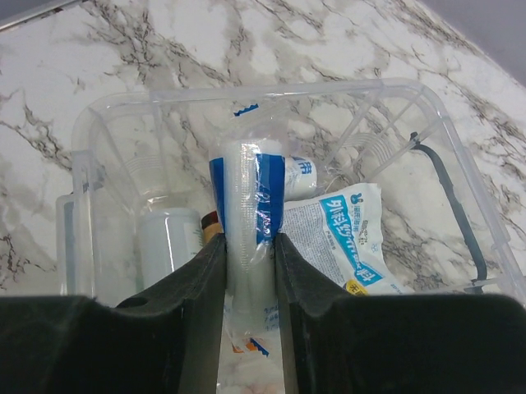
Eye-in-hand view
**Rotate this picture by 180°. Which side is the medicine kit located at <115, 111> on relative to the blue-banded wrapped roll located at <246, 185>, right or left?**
right

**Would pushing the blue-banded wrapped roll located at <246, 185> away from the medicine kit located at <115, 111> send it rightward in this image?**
yes

